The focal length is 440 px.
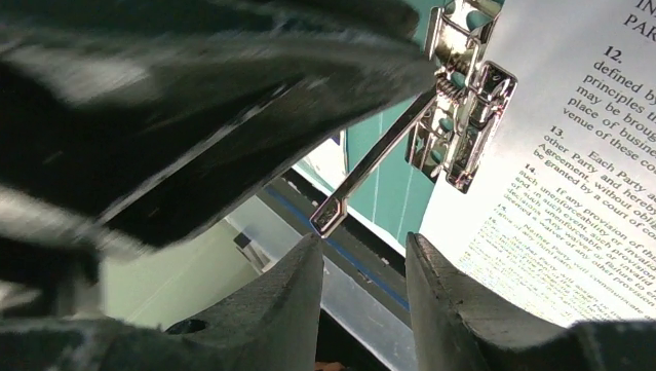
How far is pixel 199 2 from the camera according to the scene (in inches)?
2.81

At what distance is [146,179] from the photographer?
89 millimetres

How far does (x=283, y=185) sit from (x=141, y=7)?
332 millimetres

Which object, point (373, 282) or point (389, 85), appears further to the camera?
point (373, 282)

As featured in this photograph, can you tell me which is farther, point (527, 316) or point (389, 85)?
point (389, 85)

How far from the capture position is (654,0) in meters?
0.079

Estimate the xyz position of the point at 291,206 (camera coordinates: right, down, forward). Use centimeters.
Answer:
(-3.4, 2.0, 42.6)

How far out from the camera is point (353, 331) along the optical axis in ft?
2.428

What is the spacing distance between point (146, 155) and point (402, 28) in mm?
65

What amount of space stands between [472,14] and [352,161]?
138 millimetres

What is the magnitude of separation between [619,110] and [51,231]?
124 mm

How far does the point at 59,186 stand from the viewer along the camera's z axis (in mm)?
82

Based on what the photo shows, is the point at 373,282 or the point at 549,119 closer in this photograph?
the point at 549,119

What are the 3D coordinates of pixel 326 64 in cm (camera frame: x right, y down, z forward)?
(0.0, -2.4, 8.8)

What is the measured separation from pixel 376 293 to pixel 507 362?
0.388m

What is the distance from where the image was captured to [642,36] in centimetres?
8.5

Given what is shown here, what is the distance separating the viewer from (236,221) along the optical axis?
32.51 inches

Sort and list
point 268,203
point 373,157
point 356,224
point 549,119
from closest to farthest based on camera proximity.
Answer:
point 549,119
point 373,157
point 356,224
point 268,203

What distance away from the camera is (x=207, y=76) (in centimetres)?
8.1

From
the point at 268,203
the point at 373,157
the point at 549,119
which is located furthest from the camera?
the point at 268,203

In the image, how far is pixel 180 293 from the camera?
166.7 cm

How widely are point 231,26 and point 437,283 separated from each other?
0.215ft

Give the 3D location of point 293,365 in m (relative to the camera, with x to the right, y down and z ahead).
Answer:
(-0.006, 0.033, 0.082)
